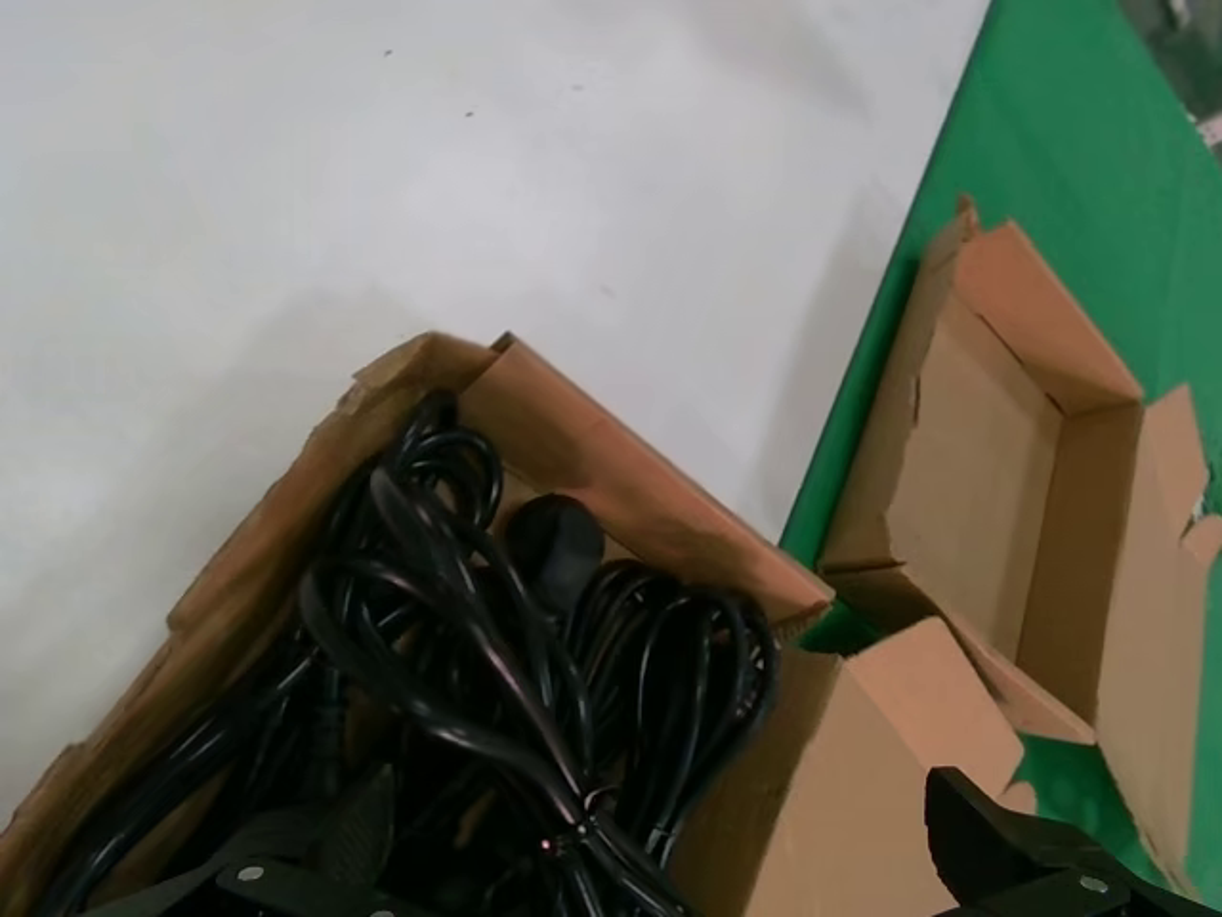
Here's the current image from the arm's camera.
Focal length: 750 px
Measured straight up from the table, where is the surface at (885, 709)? 41 millimetres
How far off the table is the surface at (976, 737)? 39 millimetres
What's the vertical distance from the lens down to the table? 279 millimetres
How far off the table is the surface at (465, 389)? 31 millimetres
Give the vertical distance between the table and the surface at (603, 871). 95 millimetres
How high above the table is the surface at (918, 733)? 37 millimetres
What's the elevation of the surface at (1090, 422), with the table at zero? 22 millimetres
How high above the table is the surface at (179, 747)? 26 millimetres
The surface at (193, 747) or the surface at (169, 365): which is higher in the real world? the surface at (193, 747)
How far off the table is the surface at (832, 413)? 0 millimetres
